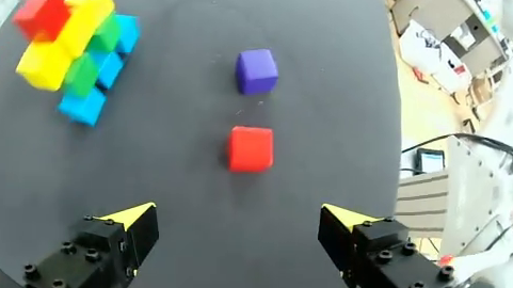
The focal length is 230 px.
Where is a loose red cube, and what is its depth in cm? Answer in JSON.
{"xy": [251, 149], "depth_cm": 17.1}
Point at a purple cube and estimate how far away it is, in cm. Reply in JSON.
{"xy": [257, 72], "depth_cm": 19.1}
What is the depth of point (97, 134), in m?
0.184
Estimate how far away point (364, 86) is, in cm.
24.4
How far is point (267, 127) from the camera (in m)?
0.209
